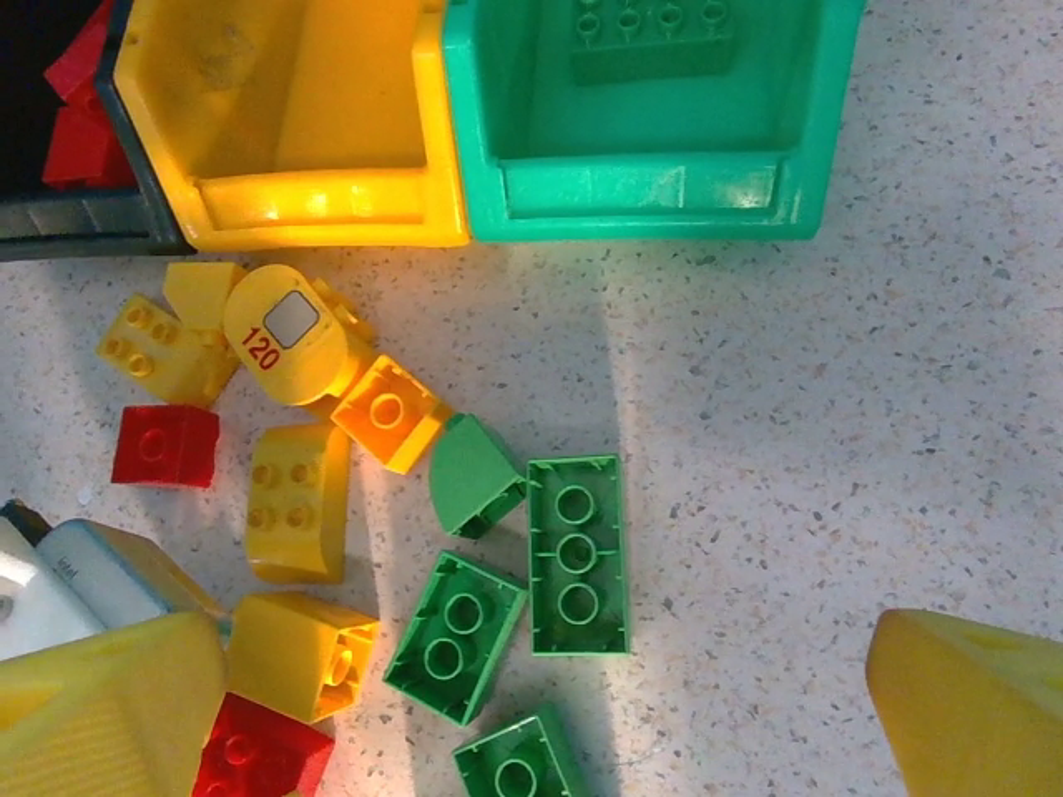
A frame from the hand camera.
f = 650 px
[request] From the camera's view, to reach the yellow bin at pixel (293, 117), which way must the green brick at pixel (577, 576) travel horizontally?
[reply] left
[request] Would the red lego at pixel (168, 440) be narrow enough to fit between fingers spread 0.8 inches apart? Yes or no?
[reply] No.
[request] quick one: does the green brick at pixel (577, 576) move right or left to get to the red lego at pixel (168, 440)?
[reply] left
